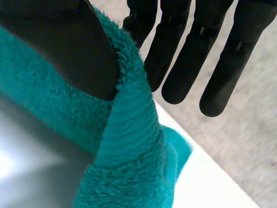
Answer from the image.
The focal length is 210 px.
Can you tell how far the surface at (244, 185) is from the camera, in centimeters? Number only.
54.4

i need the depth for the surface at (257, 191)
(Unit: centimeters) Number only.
53.0

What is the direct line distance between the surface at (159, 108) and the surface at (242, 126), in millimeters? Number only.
230

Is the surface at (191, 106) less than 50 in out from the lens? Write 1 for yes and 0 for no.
1

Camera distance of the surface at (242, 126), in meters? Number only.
0.549

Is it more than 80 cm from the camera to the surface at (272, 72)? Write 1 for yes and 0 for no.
0

